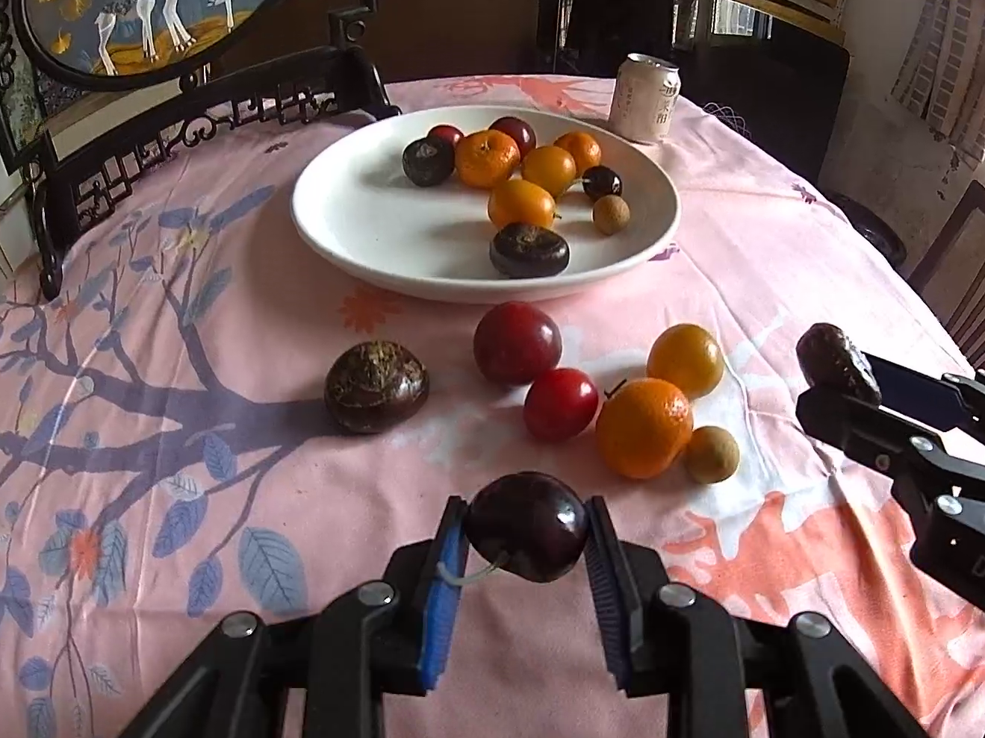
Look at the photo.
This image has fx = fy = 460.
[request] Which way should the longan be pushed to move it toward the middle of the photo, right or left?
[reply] Left
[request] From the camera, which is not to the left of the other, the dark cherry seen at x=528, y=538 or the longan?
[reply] The longan
